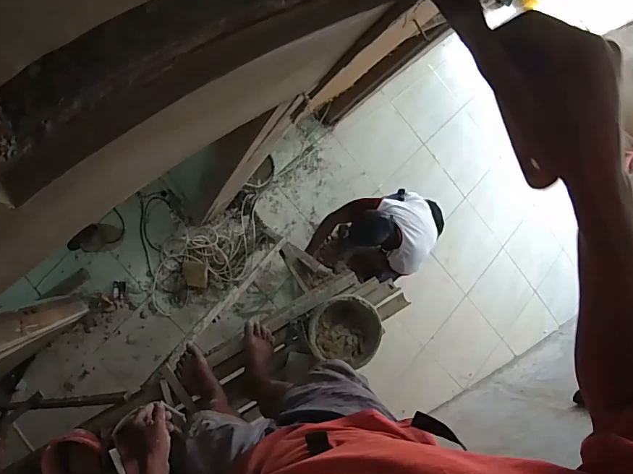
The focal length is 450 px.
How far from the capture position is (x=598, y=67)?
214mm

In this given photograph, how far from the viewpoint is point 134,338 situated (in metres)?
2.139

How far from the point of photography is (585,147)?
0.233 metres

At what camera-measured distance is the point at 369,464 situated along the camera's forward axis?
348 millimetres

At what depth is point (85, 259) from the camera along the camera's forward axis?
214.2 cm

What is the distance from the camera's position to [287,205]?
8.119 feet

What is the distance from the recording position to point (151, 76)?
26.3 centimetres

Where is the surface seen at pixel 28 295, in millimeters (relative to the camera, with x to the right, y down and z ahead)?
(-1494, 313, 1925)

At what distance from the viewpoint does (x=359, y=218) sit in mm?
2141

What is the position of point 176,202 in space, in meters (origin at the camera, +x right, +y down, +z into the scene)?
(-0.712, -0.166, 2.180)

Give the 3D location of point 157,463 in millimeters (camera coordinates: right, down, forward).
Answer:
(-245, 333, 569)

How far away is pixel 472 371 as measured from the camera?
2765 millimetres

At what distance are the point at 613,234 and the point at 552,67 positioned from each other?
0.119 m
